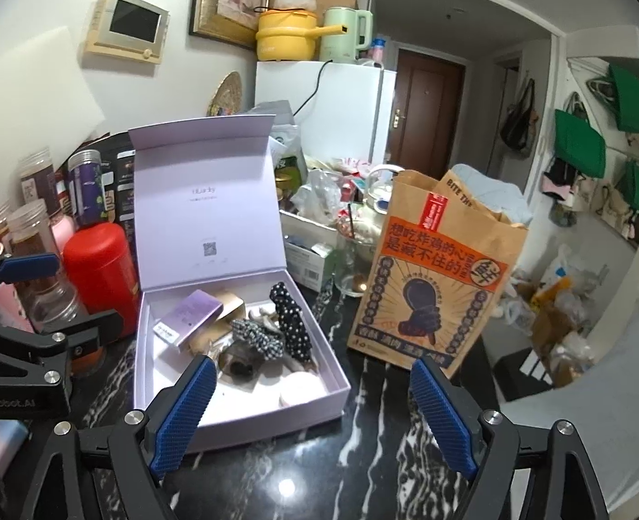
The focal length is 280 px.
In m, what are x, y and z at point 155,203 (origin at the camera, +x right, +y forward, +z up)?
(-0.240, 0.361, 0.088)

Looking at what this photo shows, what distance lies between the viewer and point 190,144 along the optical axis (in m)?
0.39

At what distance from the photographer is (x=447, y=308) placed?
11.59 inches

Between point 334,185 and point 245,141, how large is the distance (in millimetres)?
193

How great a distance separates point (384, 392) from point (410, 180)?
25.8cm

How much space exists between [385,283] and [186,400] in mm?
264

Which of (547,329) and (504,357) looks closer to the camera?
(504,357)

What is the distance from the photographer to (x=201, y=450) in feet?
0.75

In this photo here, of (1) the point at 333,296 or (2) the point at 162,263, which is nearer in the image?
(2) the point at 162,263

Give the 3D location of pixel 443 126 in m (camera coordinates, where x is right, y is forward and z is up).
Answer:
(1.636, 3.204, 1.796)

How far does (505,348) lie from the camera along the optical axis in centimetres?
132.4

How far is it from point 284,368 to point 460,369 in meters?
0.26

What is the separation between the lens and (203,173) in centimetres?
39.0

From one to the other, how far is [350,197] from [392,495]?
647 millimetres

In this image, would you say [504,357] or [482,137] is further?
[482,137]

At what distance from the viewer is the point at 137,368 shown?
24.6cm

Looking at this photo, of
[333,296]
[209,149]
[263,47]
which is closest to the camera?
[209,149]

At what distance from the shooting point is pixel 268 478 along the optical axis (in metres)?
0.22

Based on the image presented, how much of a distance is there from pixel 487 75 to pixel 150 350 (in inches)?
146.60

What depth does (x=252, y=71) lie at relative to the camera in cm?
99.7

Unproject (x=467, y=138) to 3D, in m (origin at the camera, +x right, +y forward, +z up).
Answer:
(1.819, 2.908, 1.517)

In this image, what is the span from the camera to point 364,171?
2.923 ft

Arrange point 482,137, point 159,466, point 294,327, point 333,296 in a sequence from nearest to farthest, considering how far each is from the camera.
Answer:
1. point 159,466
2. point 294,327
3. point 333,296
4. point 482,137
